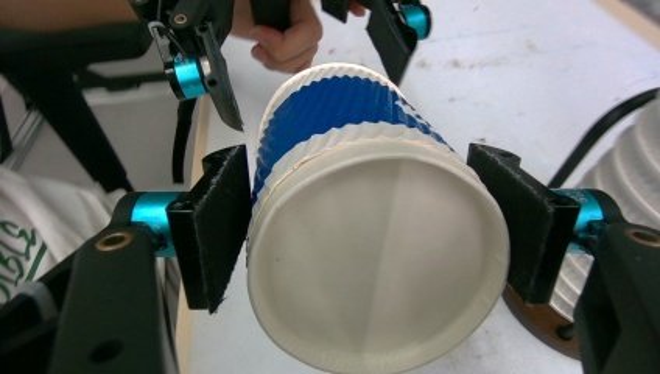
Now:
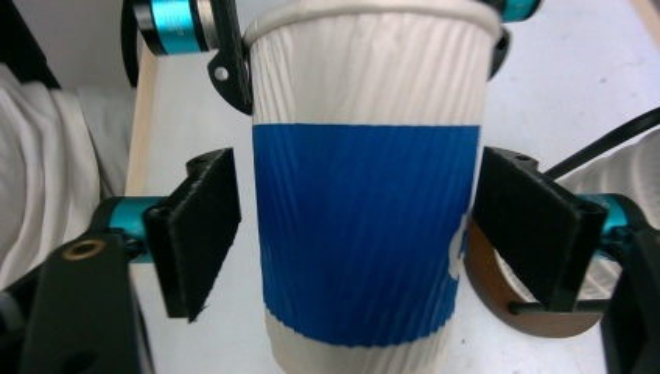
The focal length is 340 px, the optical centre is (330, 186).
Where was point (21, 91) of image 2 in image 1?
[107, 197]
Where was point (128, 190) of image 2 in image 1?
hidden
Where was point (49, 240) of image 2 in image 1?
hidden
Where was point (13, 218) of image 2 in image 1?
hidden
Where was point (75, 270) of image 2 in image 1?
on the gripper
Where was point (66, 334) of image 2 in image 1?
on the gripper
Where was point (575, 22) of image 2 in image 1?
[573, 55]
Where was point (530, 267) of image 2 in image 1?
on the gripper
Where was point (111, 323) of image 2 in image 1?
on the gripper
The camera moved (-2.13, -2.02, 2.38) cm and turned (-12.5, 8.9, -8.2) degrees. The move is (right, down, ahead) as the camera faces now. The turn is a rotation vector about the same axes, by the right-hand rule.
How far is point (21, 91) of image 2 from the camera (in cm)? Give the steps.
In image 1: (107, 197)
Lens distortion: small
Corrected for the turn = (107, 197) rotated by (12.5, -8.9, 8.2) degrees = (20, 77)
Parallax in y = 77 − 91 = -14 px
Pixels from centre = 77 − 186 = -109 px
Depth = (focal length × move down − pixels from centre × move ahead) ÷ parallax = (340 × (-2.02) − (-109) × 2.38) ÷ (-14) = (-686.8 − (-259.42)) ÷ (-14) = -427.38 ÷ (-14) = 30.5 cm
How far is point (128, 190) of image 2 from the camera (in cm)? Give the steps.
In image 1: hidden, so can't triangulate
Depth by eye ≈ 22.0 cm
